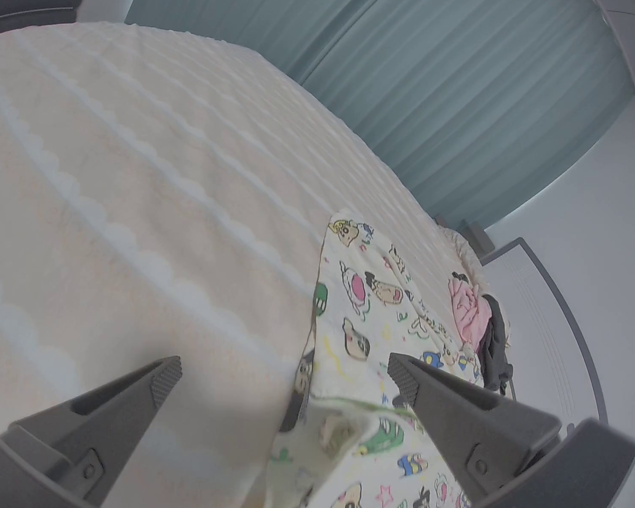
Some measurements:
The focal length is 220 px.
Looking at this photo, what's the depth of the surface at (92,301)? 3.0 in
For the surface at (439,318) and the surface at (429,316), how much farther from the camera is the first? 4.5 in
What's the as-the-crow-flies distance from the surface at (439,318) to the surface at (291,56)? 58.7 in
